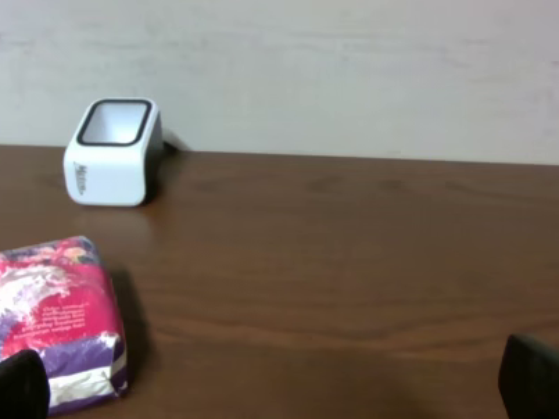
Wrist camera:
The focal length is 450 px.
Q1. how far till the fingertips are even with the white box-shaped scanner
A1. 383 mm.

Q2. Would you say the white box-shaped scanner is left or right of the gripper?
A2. Left.

